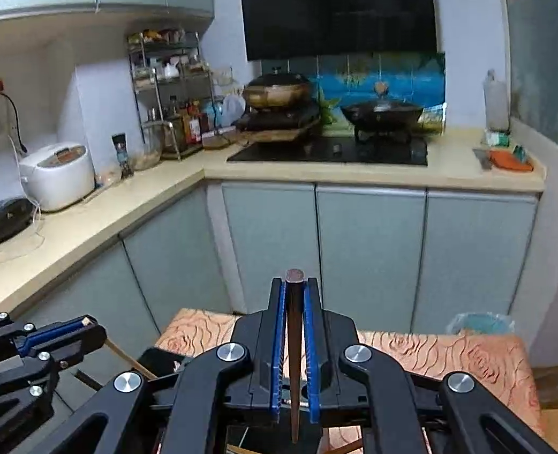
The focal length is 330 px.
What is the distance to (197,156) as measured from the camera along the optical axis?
4.538ft

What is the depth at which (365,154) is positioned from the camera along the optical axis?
1.13 metres

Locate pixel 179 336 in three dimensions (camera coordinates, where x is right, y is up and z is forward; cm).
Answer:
(-19.0, -20.9, 58.2)

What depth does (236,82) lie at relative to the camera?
157.0 centimetres

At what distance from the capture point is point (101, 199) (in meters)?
1.03

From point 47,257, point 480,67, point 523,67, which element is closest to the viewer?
point 47,257

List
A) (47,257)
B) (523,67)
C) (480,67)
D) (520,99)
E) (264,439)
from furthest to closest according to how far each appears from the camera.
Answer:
(480,67)
(520,99)
(523,67)
(47,257)
(264,439)

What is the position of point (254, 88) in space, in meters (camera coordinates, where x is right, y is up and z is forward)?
(-0.098, 0.520, 1.169)

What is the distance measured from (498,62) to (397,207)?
33.88 inches

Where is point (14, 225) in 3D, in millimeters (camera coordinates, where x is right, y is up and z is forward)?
(-872, -11, 828)

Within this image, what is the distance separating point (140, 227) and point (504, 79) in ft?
5.08

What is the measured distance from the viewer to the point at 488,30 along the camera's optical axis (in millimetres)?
1009

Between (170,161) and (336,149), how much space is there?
711 millimetres

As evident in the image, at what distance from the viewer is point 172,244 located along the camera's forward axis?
43.47 inches

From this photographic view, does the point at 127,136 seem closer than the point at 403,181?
No

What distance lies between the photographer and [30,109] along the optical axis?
1.03 metres

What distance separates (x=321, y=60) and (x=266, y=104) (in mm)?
421

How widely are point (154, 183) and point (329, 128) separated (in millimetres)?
838

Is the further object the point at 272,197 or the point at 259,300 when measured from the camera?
the point at 259,300

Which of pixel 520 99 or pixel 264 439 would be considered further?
pixel 520 99

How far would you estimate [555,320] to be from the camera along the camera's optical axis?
25.87 inches

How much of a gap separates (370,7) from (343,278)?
1.09 meters

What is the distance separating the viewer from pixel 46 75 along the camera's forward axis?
1042 millimetres
